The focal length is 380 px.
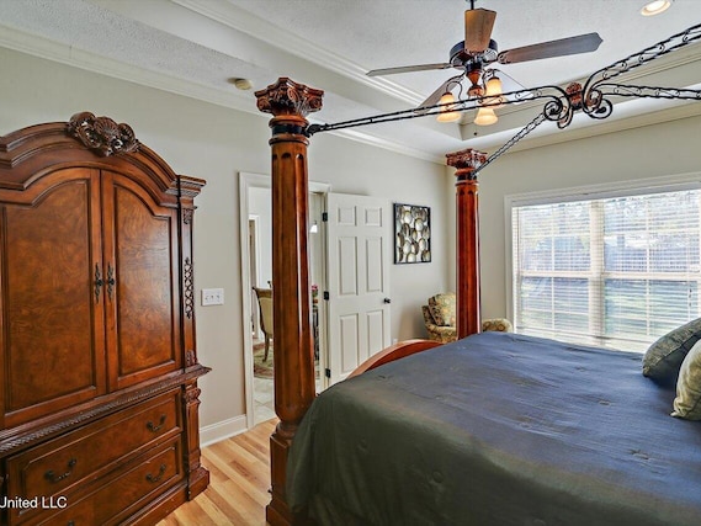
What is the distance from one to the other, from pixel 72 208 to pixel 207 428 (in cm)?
187

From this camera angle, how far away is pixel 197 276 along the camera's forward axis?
2.82 meters

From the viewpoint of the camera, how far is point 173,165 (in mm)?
2673

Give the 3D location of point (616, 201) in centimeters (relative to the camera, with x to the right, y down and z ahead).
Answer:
(264, -61, 375)

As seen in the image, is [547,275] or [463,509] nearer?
[463,509]

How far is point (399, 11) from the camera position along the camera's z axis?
2.32 m

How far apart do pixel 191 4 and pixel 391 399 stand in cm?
230

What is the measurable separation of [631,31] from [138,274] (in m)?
3.50

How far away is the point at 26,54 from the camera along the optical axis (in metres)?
2.11

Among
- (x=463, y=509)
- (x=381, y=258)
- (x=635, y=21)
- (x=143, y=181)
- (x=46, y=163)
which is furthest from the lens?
(x=381, y=258)

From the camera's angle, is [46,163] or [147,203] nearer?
[46,163]

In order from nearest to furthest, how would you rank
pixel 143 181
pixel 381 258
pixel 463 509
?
pixel 463 509, pixel 143 181, pixel 381 258

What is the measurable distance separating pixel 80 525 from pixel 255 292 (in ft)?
11.7

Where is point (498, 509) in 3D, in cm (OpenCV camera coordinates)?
(44, 73, 113)

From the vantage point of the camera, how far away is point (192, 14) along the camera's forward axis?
7.01 ft

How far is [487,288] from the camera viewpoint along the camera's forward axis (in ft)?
15.4

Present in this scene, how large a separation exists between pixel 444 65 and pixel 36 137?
6.53ft

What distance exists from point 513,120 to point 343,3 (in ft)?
7.67

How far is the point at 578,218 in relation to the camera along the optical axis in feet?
13.1

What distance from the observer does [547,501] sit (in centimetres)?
104

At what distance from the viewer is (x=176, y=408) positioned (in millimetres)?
2241

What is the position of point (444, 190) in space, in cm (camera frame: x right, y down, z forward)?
(126, -97, 511)
